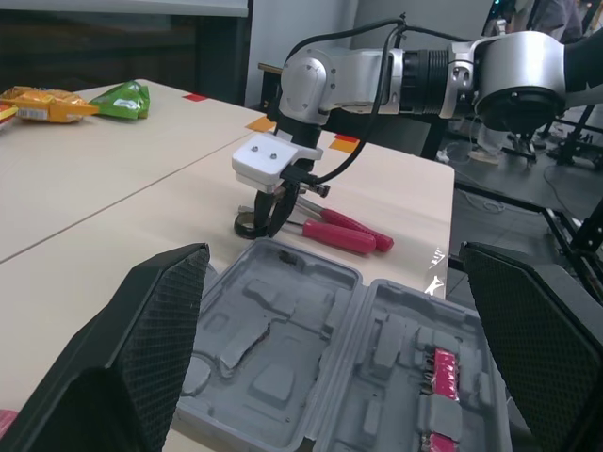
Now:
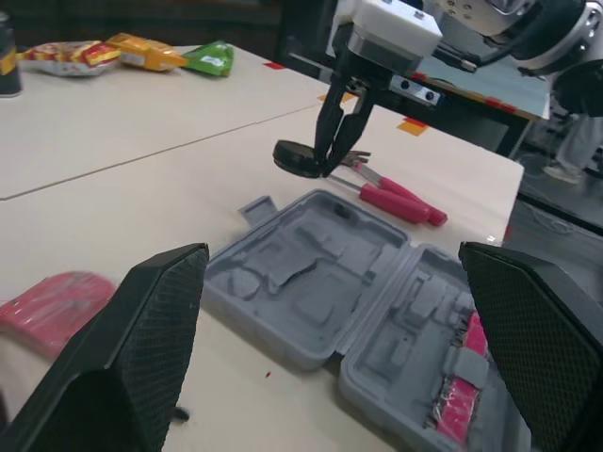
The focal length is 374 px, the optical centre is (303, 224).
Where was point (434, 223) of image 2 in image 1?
[382, 250]
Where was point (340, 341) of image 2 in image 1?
[308, 423]
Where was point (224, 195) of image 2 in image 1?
hidden
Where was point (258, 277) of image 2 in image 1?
[208, 360]
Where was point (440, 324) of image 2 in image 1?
[406, 368]
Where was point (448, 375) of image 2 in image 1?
[424, 432]
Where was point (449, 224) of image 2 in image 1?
[397, 246]
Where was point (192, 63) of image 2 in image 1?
[104, 109]
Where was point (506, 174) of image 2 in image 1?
[440, 179]
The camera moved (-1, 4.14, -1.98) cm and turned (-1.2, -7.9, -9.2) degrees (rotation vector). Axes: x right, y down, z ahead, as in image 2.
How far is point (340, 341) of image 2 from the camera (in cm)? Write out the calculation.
Same point in image 1: (308, 423)
Lens distortion: small
With the camera's turn undone = (308, 423) rotated by (1.2, 7.9, 9.2) degrees = (328, 417)
Parallax in y = 417 - 341 = 76 px
Pixels from centre = 417 - 224 = 193 px
Depth = (focal length · move down - pixels from centre · move ahead) / parallax = (374 · 4.14 - 193 · (-1.98)) / 76 = (1548.36 - (-382.14)) / 76 = 1930.5 / 76 = 25.4 cm
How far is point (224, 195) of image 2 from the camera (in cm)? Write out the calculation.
Same point in image 1: hidden, so can't triangulate
Estimated depth ≈ 39.6 cm
